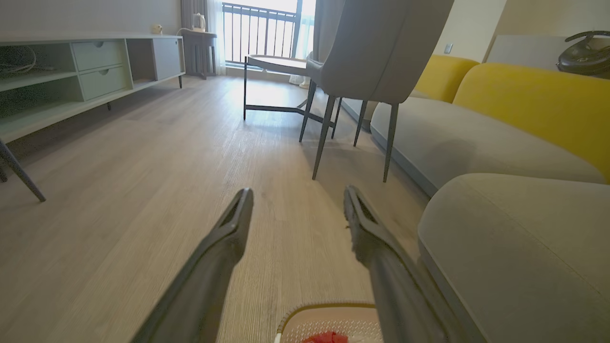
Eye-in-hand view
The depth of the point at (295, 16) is 3.81 metres.
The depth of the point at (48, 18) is 1.29 metres.
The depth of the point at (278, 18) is 3.75 metres.
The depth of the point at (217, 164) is 1.21 metres.
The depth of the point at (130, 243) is 0.71 metres.
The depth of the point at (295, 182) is 1.14 metres.
